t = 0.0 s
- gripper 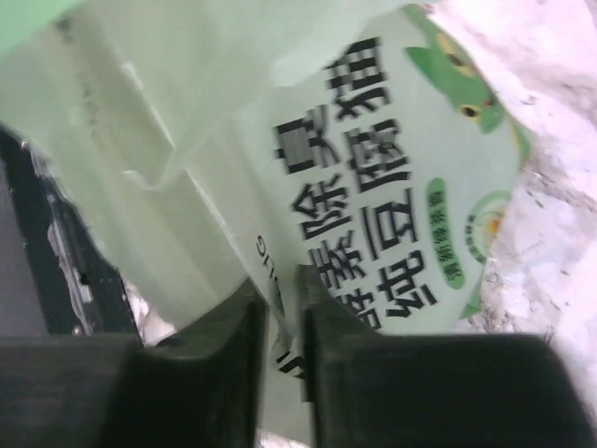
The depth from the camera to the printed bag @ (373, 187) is 15.9 cm.
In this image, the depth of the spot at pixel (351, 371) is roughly 3.6 cm.
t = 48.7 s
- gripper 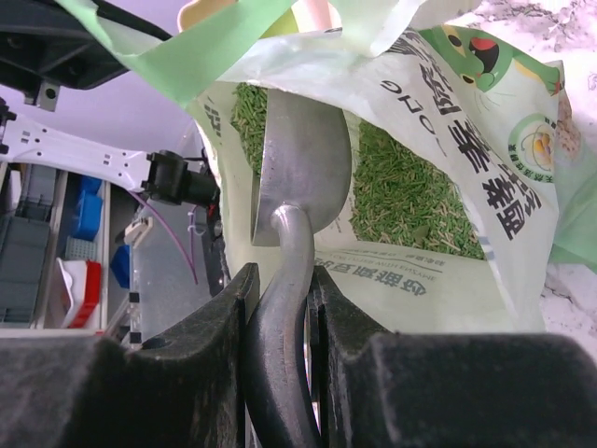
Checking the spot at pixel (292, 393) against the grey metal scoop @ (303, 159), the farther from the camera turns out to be the grey metal scoop @ (303, 159).
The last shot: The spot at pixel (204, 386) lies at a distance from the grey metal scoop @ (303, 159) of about 9.9 cm.
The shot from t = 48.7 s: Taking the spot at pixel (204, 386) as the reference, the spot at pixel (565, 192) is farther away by 16.7 cm.
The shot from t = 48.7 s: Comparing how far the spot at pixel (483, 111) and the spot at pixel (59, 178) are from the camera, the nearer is the spot at pixel (483, 111).
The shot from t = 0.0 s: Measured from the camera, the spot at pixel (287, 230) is 14.5 cm away.
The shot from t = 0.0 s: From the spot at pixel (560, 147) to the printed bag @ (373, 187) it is 19.7 cm.
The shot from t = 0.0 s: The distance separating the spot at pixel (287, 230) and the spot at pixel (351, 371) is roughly 11.1 cm.
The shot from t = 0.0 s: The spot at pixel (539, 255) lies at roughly 27.0 cm from the camera.
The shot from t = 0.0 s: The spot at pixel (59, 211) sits 43.0 cm from the camera.
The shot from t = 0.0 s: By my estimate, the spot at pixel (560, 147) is 26.7 cm from the camera.
